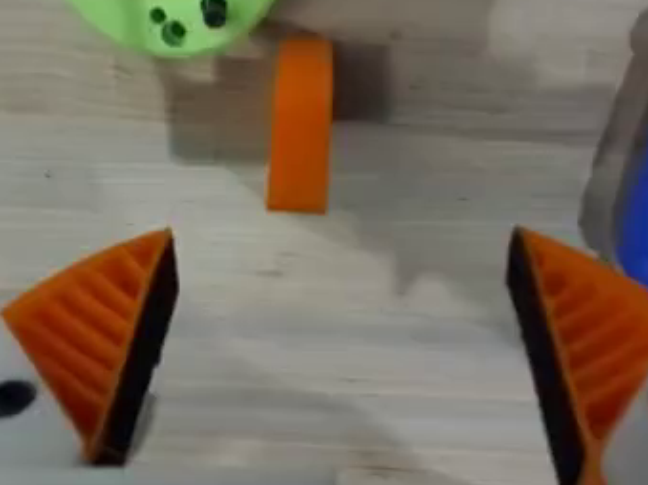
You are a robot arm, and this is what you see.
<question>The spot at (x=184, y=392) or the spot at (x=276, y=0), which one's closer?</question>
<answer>the spot at (x=276, y=0)</answer>
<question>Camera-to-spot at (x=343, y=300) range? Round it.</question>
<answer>35 cm</answer>
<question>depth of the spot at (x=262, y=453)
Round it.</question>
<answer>39 cm</answer>
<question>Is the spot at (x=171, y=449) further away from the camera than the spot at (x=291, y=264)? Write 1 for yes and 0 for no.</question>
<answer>1</answer>
